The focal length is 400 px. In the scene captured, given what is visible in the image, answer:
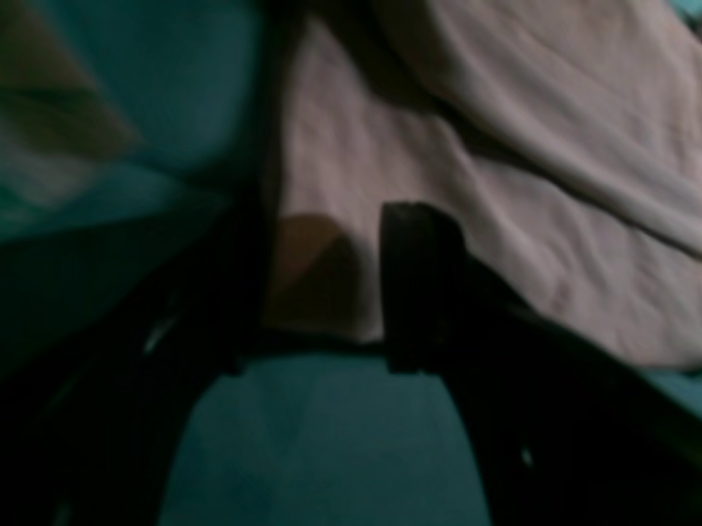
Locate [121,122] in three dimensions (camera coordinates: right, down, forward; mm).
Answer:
(-57, -35, 95)

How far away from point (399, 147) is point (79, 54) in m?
0.098

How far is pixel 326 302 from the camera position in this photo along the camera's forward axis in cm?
11.8

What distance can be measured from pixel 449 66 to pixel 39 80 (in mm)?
130

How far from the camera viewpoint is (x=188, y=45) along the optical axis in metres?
0.107

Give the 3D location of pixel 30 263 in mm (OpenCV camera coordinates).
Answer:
(-70, 0, 83)

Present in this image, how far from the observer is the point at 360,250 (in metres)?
0.125

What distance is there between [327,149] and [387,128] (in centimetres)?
2.9

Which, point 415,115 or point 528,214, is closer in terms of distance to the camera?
point 415,115

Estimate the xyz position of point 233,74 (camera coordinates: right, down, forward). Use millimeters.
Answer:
(-34, -54, 114)

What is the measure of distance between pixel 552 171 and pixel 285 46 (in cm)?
13.7

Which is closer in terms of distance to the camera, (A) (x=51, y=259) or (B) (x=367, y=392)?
(A) (x=51, y=259)

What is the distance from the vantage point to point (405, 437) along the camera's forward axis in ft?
0.431

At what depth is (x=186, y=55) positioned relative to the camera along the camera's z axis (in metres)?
0.106

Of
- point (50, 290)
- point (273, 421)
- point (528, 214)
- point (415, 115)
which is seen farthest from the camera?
point (528, 214)

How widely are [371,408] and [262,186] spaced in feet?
0.247

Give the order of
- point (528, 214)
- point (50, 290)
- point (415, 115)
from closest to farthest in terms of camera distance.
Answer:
point (50, 290), point (415, 115), point (528, 214)

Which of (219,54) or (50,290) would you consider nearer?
(50,290)

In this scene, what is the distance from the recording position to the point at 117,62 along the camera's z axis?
0.315 ft

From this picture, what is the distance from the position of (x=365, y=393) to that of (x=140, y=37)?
11.7cm

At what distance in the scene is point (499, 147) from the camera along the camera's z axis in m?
0.176

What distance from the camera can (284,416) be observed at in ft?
0.359

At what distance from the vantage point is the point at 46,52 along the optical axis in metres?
0.087
